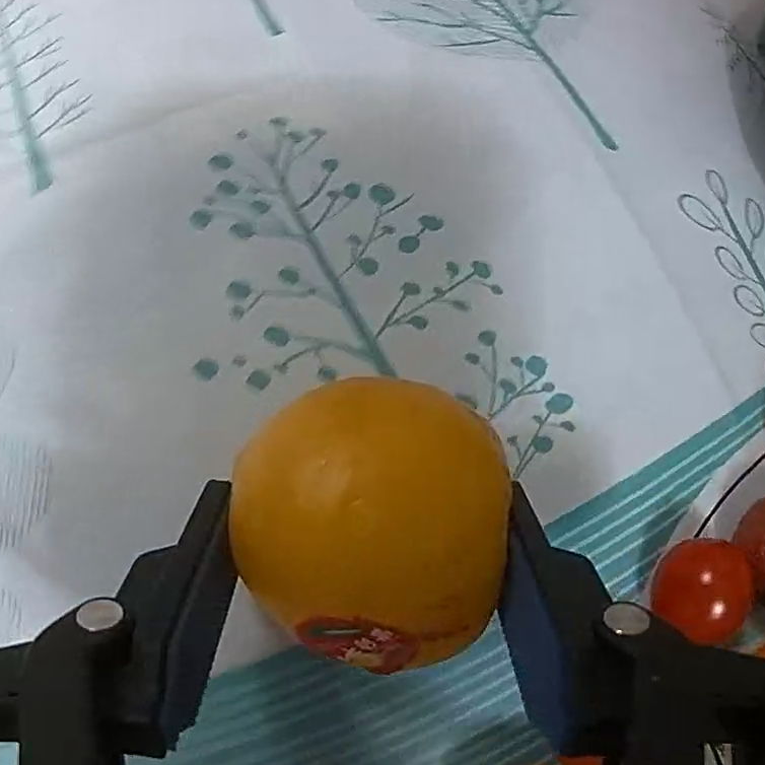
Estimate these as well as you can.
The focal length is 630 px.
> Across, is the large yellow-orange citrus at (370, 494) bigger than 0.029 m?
yep
